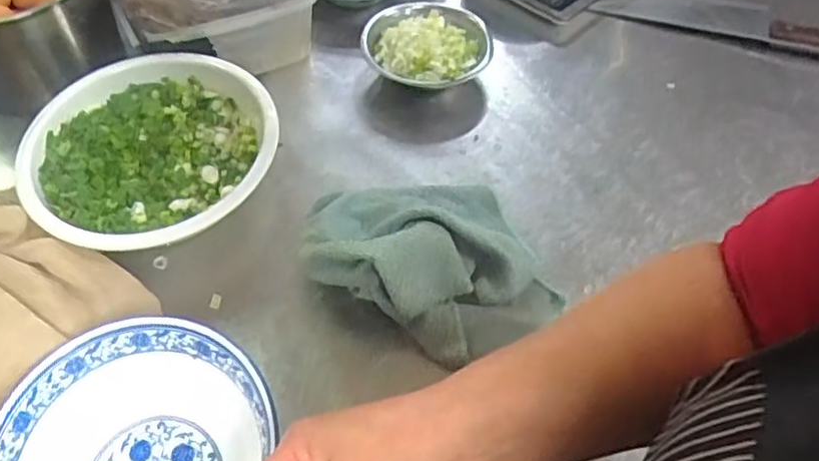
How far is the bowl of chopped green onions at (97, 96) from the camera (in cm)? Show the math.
Edges: (15, 154), (275, 154)
Actual size ≈ 23.6 cm
Size in the image = 275 − 15 = 260 px
Focal length ≈ 660 px
Depth = focal length × actual size / size in the image = 660 × 23.6 / 260 = 59.9 cm
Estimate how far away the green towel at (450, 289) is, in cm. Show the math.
Edges: (305, 269), (539, 269)
Actual size ≈ 18.1 cm
Size in the image = 539 − 305 = 234 px
Depth = focal length × actual size / size in the image = 660 × 18.1 / 234 = 51.1 cm
